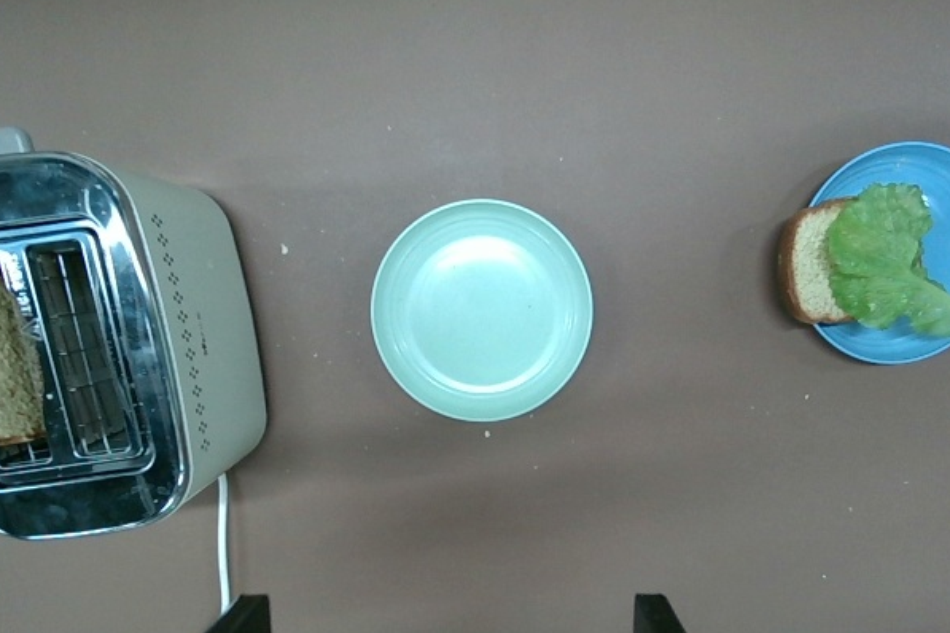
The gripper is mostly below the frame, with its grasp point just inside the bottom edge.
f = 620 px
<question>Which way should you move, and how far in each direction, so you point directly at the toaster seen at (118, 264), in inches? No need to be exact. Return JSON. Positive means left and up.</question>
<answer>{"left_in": 9, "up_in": 4}</answer>
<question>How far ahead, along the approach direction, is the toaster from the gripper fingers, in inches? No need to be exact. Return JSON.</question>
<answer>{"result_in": 9}</answer>
